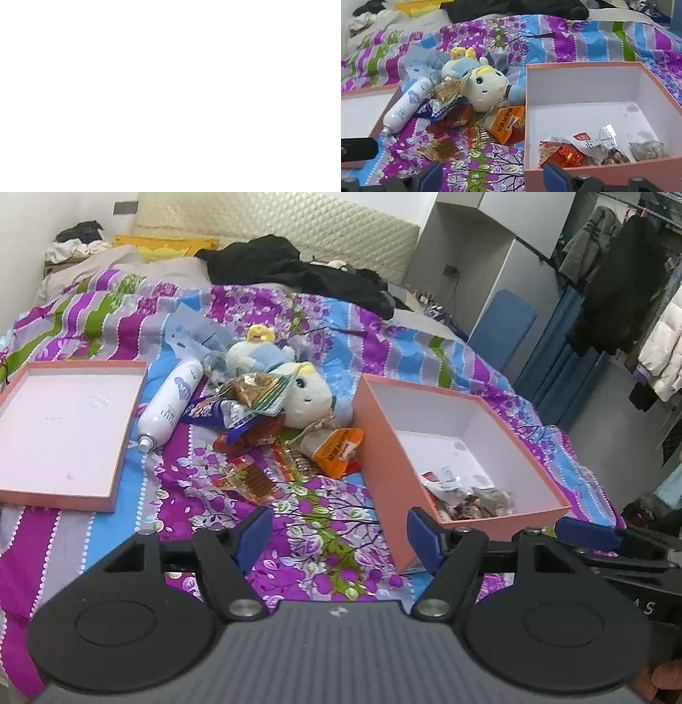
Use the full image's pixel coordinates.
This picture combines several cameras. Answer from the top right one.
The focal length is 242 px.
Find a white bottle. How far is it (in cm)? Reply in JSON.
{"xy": [406, 108], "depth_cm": 62.3}
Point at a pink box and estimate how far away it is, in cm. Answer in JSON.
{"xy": [616, 174], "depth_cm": 29.0}
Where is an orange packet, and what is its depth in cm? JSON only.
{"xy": [506, 120], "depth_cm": 53.0}
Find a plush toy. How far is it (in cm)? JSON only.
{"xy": [486, 86], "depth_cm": 57.9}
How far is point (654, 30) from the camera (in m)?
0.775
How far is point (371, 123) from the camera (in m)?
0.643
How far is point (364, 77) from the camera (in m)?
0.917
